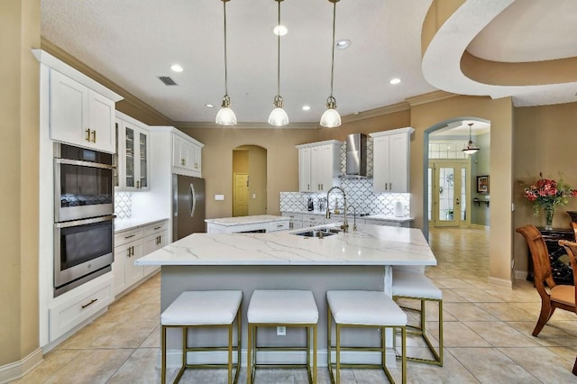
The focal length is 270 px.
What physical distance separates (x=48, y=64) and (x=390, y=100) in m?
4.51

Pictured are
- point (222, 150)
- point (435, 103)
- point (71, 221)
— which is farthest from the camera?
point (222, 150)

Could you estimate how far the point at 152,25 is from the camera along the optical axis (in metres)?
2.56

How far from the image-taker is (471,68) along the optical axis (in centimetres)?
308

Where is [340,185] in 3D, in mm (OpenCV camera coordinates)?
(1103, -144, 5824)

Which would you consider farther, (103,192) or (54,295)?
(103,192)

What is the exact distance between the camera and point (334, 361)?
204 cm

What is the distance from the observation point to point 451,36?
2.19 meters

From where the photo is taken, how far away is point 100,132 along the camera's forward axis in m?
2.73

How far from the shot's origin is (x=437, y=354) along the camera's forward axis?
2158 mm

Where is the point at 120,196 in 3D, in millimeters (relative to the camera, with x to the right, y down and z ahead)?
(-2593, 63, 4223)

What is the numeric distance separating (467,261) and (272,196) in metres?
4.07

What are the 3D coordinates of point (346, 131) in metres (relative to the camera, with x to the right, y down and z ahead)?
(1.24, -1.29, 5.82)

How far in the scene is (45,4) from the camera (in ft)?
7.47

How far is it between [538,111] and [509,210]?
5.22 ft

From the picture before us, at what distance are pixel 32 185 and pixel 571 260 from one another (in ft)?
13.4

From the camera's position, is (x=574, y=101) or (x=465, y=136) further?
(x=465, y=136)

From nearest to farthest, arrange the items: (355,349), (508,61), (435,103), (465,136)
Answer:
1. (355,349)
2. (508,61)
3. (435,103)
4. (465,136)

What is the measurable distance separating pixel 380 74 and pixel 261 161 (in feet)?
15.2

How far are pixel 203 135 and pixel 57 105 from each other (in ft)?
13.3

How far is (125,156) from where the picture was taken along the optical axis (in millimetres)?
3891

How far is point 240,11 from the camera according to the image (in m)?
2.37

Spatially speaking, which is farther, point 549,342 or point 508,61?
point 508,61
